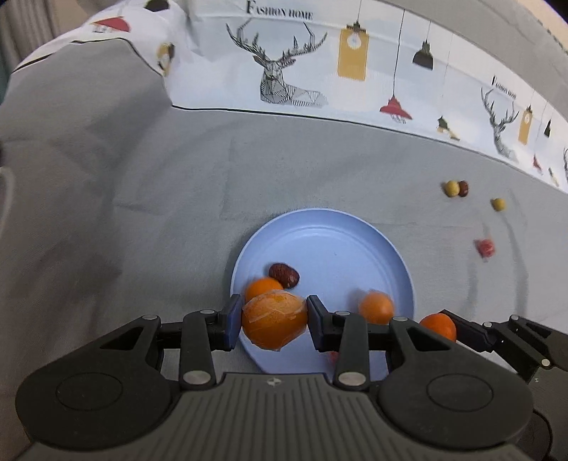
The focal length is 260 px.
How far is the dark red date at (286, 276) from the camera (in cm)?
25.2
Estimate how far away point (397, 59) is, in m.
0.42
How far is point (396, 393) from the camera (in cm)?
5.1
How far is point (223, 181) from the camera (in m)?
0.33
